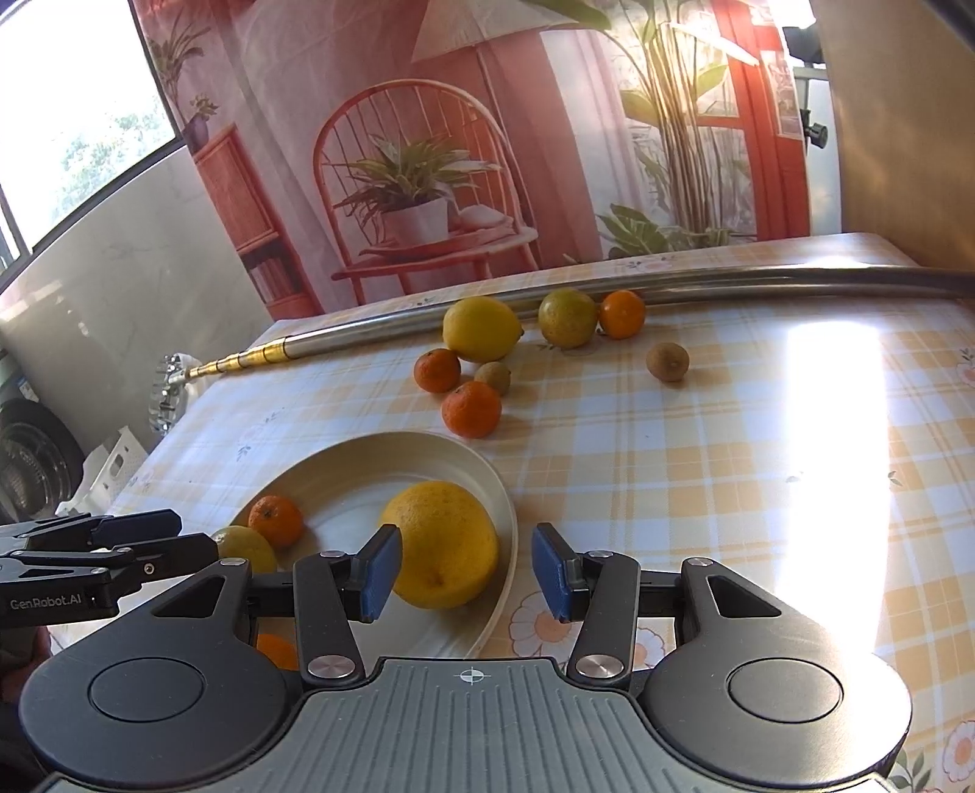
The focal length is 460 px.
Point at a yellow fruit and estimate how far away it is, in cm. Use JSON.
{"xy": [448, 532], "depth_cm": 18.4}
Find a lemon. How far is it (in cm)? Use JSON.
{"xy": [235, 540], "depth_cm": 23.1}
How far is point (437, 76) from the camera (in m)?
0.610
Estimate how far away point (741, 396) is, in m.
0.255
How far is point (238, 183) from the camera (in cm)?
87.1
